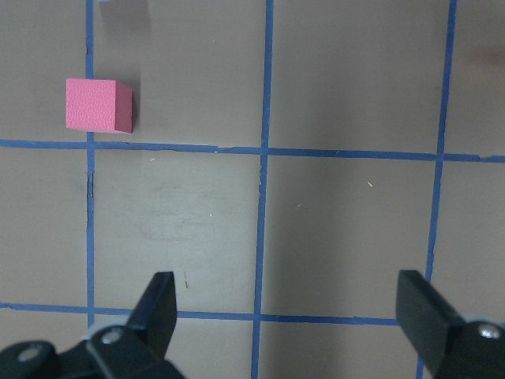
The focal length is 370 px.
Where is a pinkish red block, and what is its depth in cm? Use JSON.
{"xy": [96, 103], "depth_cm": 44.4}
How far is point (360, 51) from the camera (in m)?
0.491
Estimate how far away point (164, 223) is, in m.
0.518
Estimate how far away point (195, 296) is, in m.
0.528
